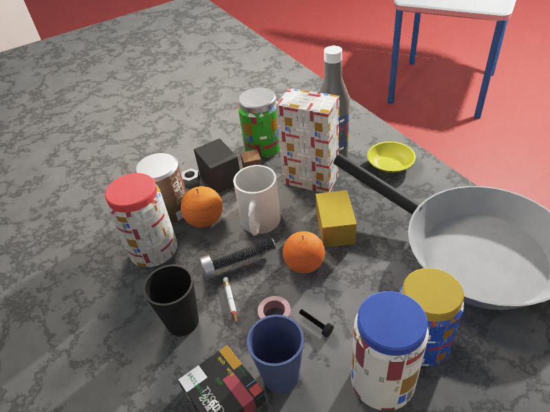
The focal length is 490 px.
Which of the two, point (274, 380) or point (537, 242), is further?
point (537, 242)

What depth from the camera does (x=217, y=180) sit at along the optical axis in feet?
2.963

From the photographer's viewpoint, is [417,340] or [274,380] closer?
[417,340]

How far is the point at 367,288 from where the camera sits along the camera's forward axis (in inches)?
29.18

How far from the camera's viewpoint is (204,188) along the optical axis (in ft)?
2.752

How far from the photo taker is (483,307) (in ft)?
2.286

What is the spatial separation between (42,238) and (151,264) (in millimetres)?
234

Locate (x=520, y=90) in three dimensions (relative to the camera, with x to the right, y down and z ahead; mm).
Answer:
(1121, -530, 2219)

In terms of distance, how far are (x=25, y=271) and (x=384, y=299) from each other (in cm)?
61.2

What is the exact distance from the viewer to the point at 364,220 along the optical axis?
843 millimetres

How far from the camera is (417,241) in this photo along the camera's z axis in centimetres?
77.2

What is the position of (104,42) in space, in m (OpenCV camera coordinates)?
(-0.511, -0.490, 1.451)

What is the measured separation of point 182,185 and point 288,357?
1.175 feet

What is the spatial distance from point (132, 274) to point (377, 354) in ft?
1.464

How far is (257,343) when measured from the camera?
0.617m

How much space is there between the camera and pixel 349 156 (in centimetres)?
97.2

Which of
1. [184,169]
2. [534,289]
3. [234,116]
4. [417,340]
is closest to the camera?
[417,340]

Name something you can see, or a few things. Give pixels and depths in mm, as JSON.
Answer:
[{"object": "cup", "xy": [170, 290], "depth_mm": 709}, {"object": "block", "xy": [335, 218], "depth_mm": 785}, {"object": "bolt", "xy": [324, 328], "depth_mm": 677}, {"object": "box", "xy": [217, 165], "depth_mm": 882}]
